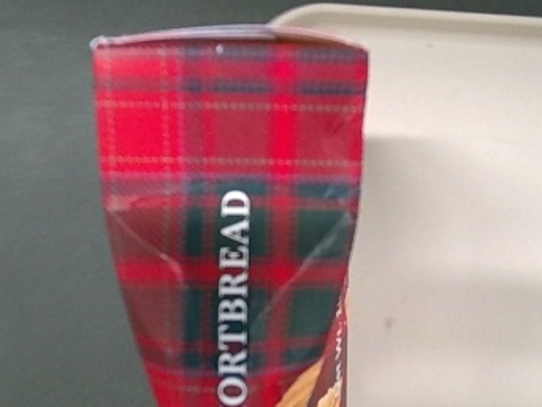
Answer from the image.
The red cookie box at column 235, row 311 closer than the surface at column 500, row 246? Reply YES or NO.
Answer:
YES
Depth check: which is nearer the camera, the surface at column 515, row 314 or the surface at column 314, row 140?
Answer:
the surface at column 314, row 140
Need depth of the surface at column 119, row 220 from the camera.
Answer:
about 92 mm
